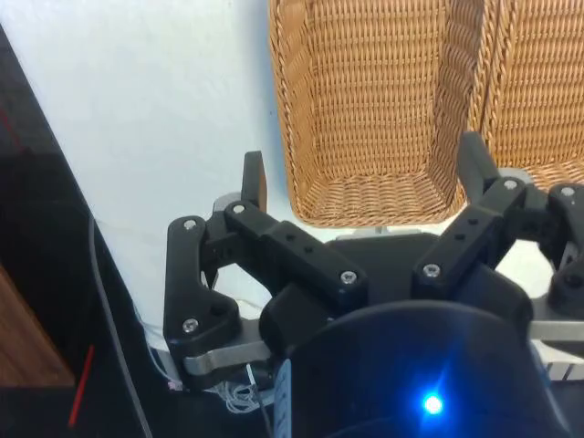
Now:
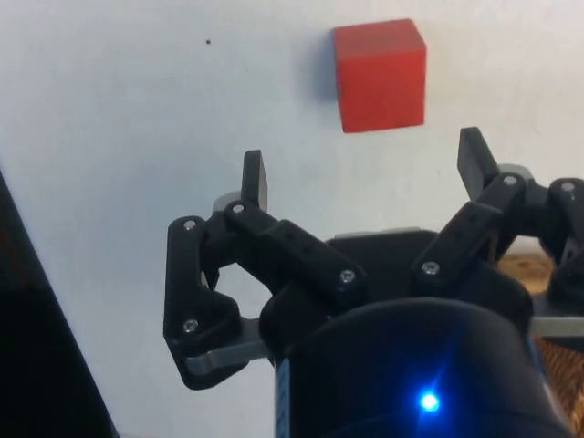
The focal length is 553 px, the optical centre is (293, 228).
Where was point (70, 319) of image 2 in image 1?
[19, 54]
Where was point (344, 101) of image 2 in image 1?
out of view
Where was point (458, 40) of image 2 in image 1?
out of view
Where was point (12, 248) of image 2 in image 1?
[5, 109]
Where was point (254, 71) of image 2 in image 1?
out of view
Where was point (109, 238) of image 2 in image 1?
out of view
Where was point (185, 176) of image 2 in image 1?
out of view
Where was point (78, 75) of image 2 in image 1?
out of view
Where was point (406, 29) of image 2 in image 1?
out of view
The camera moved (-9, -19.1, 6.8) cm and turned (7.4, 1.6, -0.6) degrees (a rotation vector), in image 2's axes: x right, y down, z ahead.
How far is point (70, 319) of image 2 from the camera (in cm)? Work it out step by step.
Same point in image 1: (19, 54)
Lens distortion: small
Corrected for the turn = (19, 54) rotated by (-7.4, -1.6, 0.6) degrees = (10, 125)
Disparity in y = 125 − 319 = -194 px
Pixels from centre = 125 − 228 = -103 px
Depth = (focal length × move down − pixels from centre × move ahead) / disparity = (553 × (-19.1) − (-103) × 6.8) / (-194) = (-10562.3 − (-700.4)) / (-194) = -9861.9 / (-194) = 50.8 cm
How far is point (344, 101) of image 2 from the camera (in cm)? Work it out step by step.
Same point in image 1: out of view, so can't triangulate
Depth ≈ 32.4 cm
